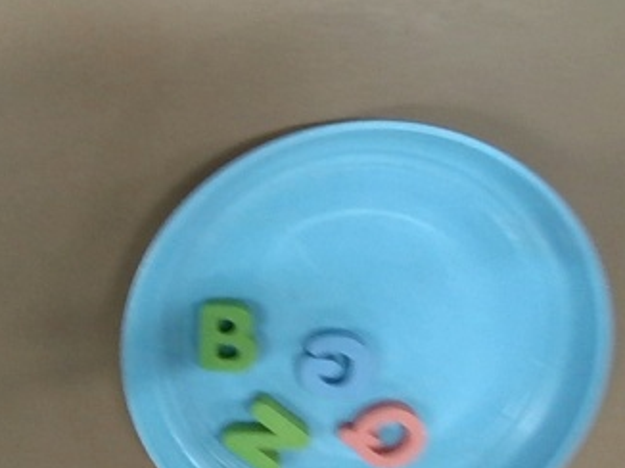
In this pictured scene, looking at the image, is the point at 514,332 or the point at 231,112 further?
the point at 514,332

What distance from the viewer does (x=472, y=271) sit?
1.024ft

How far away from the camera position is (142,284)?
29.0 cm

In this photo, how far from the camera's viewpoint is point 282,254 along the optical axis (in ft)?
1.002

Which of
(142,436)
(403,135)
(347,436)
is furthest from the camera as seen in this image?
(347,436)

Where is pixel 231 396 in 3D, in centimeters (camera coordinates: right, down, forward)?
(-3.6, 7.1, 31.8)

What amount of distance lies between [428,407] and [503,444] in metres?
0.037

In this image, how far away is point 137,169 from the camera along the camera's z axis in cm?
29.6

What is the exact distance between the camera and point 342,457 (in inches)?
13.01

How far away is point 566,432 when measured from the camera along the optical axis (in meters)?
0.319

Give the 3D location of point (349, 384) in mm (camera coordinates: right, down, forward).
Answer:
(16, 64, 315)

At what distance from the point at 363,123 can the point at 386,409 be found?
127 millimetres

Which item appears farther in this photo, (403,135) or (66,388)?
(66,388)

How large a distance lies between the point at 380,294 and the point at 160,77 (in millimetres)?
125

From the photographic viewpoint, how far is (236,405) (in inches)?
12.61

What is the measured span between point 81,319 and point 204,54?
4.84 inches

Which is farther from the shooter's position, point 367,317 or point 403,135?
point 367,317

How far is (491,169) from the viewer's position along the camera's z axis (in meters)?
0.291

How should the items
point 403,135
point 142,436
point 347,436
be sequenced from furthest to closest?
point 347,436 → point 142,436 → point 403,135

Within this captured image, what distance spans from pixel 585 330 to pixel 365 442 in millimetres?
104

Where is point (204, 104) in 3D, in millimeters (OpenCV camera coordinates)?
(-43, -50, 290)

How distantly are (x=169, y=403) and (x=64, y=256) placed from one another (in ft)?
0.249

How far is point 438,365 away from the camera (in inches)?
12.70
